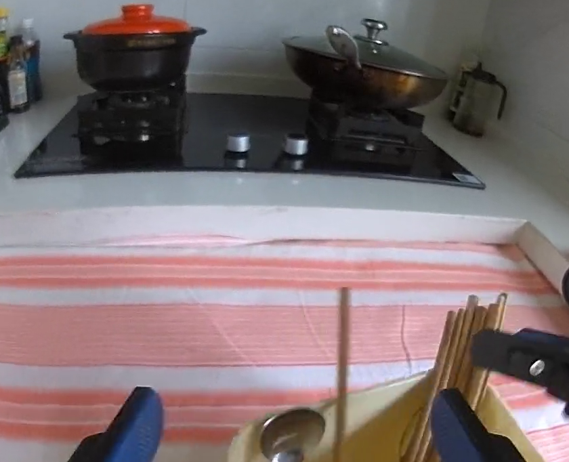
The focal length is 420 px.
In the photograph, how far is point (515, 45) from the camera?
0.877m

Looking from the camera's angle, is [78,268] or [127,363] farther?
[78,268]

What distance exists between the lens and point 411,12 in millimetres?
949

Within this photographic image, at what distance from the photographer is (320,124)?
789mm

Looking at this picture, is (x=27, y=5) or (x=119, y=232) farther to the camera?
(x=27, y=5)

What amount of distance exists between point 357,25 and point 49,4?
2.460 ft

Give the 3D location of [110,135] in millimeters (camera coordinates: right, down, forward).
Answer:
(-286, -163, 639)

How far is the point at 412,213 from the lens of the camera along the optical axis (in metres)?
0.556

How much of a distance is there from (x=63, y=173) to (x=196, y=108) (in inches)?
13.95

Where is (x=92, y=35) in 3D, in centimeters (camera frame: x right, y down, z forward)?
(-30.5, -32.2, 57.0)

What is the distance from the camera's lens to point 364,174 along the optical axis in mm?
627

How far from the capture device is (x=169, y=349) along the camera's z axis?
0.369m

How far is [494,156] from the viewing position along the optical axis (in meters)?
0.879

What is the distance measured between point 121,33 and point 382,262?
52.0cm

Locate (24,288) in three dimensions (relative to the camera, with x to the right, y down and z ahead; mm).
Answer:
(-294, 56, 405)

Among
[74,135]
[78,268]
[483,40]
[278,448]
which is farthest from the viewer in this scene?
[483,40]

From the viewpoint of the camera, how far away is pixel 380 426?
0.228 meters

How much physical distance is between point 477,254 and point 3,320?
631mm

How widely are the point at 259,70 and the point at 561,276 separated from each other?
79.8 centimetres

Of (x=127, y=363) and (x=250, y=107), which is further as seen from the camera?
(x=250, y=107)

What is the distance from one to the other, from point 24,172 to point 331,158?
0.469 m

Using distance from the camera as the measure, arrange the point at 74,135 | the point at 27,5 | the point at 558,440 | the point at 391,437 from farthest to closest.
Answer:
the point at 27,5
the point at 74,135
the point at 558,440
the point at 391,437

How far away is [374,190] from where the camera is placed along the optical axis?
0.594 metres
